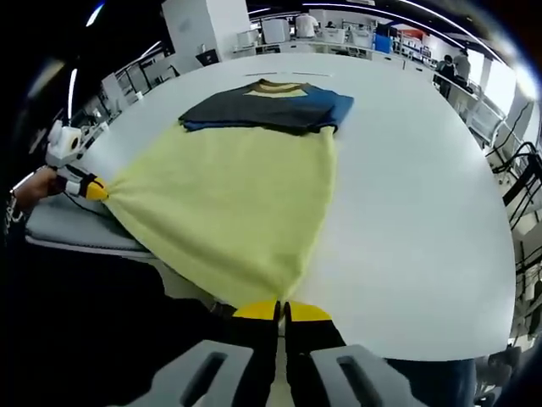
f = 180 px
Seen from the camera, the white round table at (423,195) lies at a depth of 15cm.
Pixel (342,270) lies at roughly 13cm from the camera.
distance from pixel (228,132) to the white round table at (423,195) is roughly 28cm
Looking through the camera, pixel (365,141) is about 20cm away.
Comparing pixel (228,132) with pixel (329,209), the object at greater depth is pixel (228,132).
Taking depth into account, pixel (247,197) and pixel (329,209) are 8cm apart.
